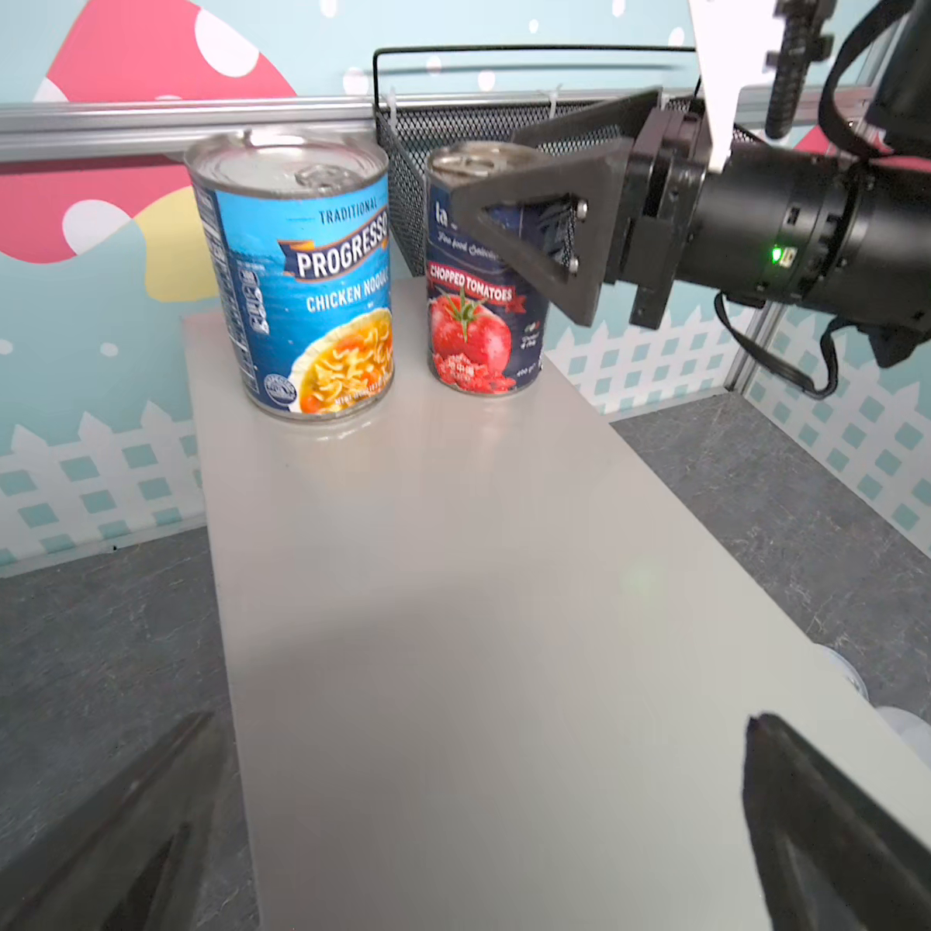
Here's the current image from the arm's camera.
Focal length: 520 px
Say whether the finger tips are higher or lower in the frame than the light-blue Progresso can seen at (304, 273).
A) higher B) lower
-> B) lower
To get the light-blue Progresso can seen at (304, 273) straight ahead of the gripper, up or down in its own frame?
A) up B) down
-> A) up
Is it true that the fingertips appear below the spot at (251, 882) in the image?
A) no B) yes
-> A) no
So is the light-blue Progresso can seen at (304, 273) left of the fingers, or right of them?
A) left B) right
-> A) left
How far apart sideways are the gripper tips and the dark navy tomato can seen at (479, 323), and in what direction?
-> Right by 3 mm.
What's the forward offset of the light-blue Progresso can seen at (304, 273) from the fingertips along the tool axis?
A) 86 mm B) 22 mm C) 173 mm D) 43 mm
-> C) 173 mm
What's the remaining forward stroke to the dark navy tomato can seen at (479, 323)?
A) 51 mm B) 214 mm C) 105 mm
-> B) 214 mm
